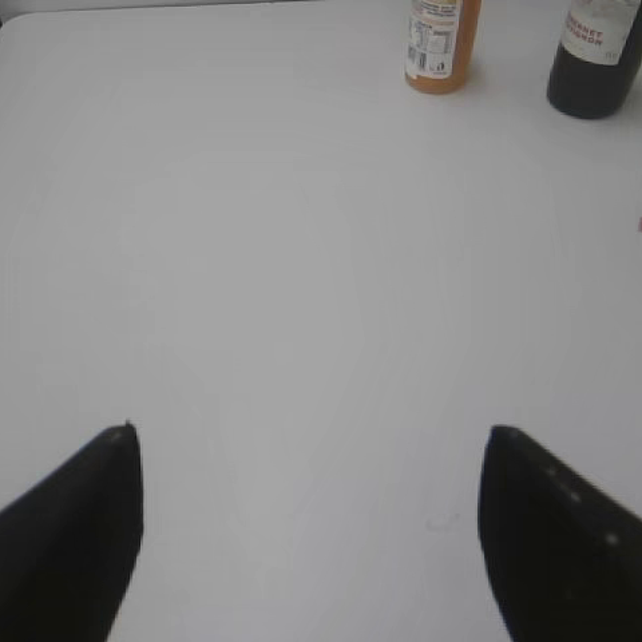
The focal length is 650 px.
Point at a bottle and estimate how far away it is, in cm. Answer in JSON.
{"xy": [606, 36], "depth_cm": 44.2}
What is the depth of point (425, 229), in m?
0.446
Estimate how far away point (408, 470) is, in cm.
33.5
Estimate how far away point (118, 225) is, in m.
0.454
